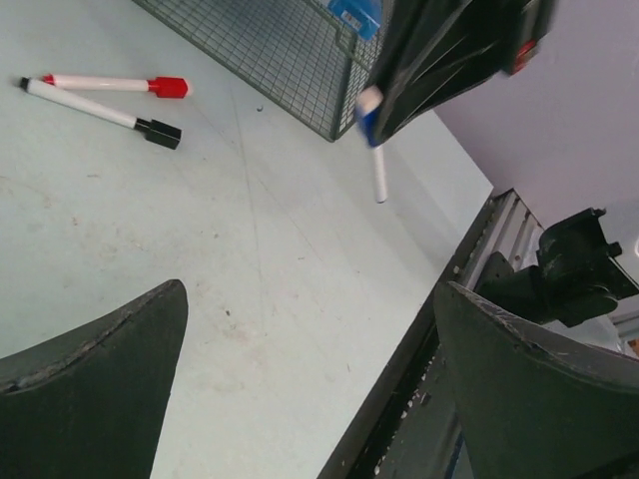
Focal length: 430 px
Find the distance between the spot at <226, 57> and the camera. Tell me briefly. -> Maybe 41.8 cm.
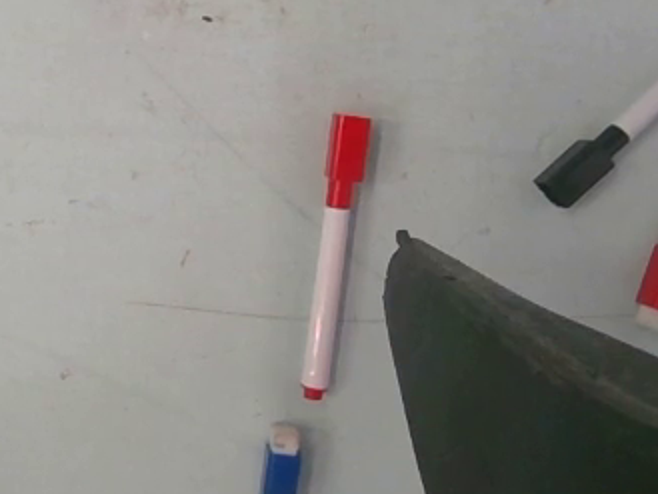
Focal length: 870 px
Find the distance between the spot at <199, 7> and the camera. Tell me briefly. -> Maybe 30.8 cm.
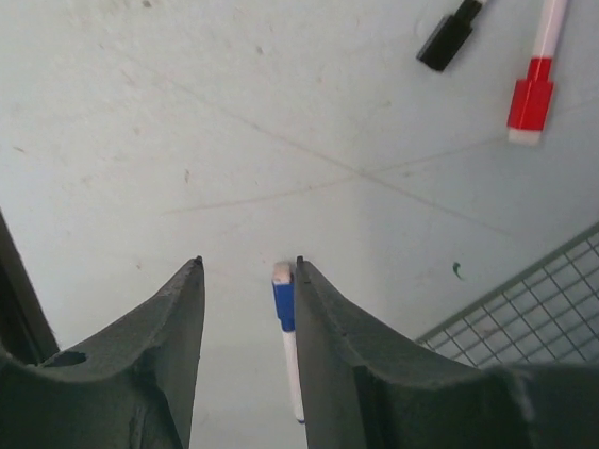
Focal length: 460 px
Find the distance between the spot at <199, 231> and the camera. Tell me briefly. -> Maybe 25.7 cm.
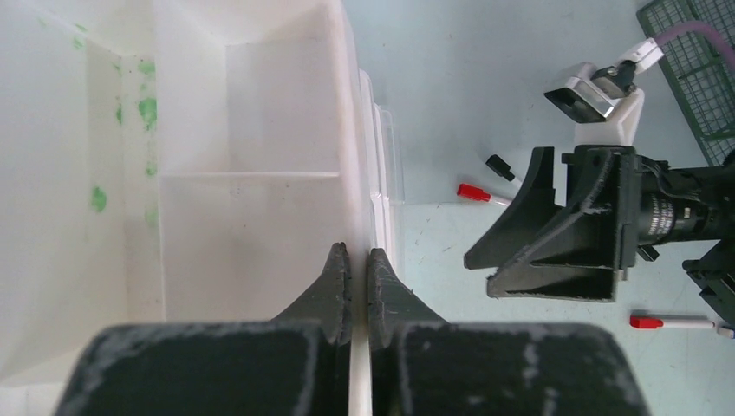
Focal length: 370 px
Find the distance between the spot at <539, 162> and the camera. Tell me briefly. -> Maybe 29.4 cm.
